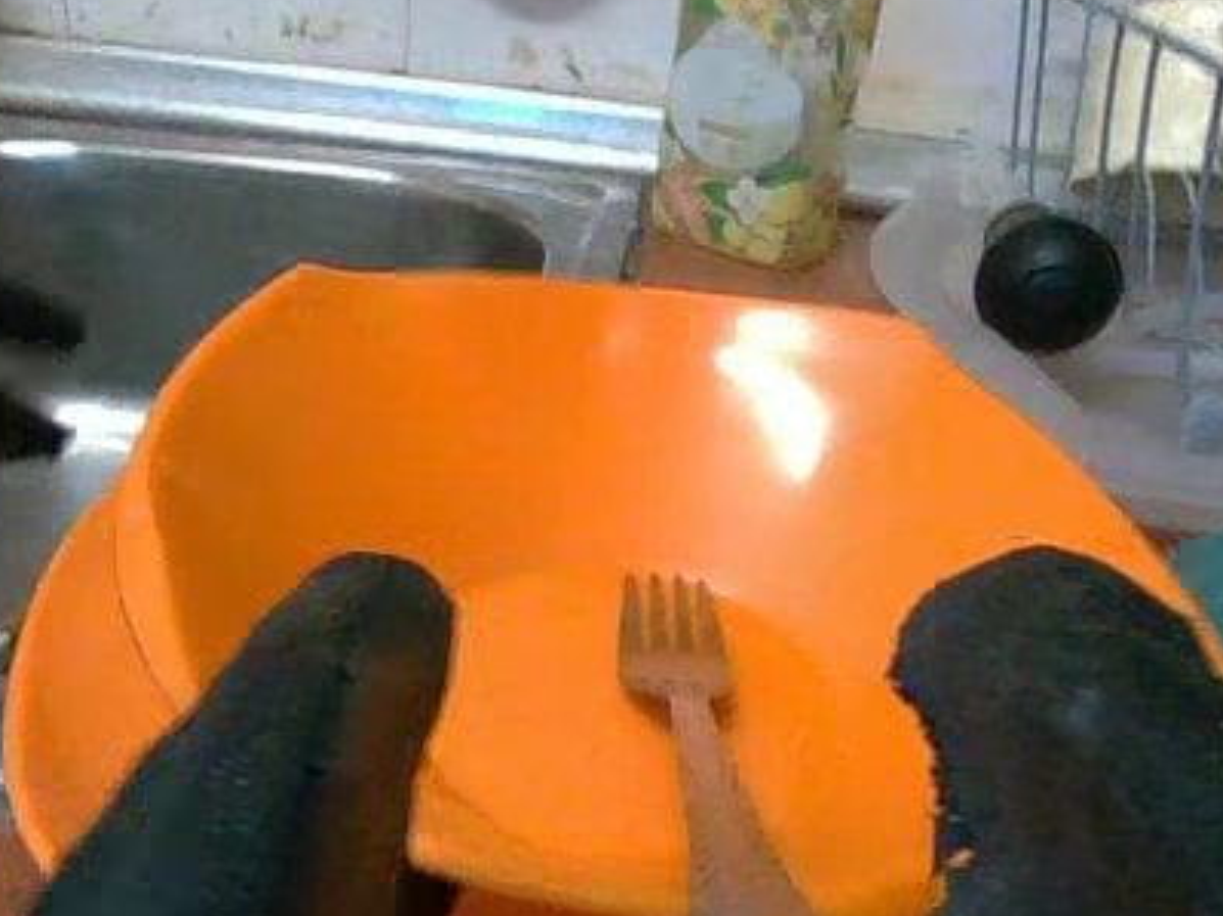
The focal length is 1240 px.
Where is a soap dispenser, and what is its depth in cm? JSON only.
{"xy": [780, 13], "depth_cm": 47.7}
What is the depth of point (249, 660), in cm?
8.2
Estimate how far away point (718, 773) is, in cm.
21.6
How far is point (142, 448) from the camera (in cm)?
21.9
